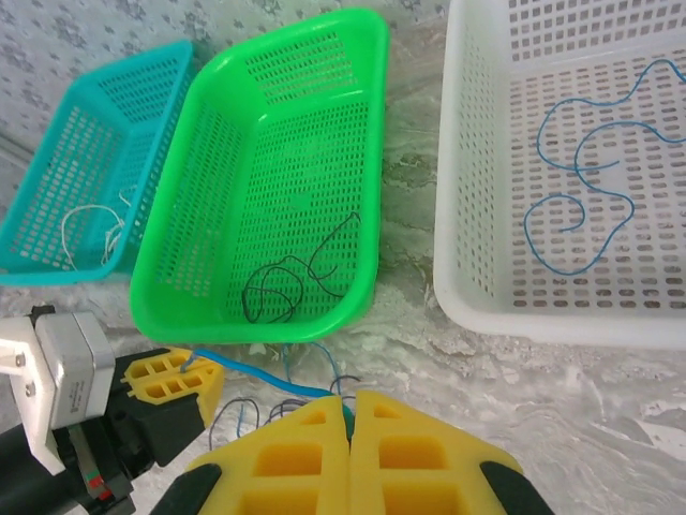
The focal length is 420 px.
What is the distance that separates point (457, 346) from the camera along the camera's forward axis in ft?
1.218

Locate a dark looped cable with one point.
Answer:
(284, 281)

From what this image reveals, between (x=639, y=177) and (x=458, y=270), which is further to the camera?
(x=639, y=177)

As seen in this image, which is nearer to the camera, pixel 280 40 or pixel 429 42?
pixel 280 40

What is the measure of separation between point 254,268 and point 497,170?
0.938 feet

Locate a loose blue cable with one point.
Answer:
[584,182]

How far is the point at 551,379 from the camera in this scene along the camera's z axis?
33.2 centimetres

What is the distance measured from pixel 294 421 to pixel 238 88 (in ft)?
1.820

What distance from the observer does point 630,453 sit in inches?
11.59

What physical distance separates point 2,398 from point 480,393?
25.50 inches

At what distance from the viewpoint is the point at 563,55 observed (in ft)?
1.397

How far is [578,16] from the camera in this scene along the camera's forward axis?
397mm

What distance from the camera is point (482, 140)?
15.31 inches

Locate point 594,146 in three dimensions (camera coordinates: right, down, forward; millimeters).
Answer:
(231, -103, 384)

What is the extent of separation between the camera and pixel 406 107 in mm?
503

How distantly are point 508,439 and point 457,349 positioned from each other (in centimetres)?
8.1

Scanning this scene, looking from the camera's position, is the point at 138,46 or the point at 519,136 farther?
the point at 138,46

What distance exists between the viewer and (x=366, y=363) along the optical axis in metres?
0.398

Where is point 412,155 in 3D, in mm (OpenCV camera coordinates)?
(76, -116, 471)
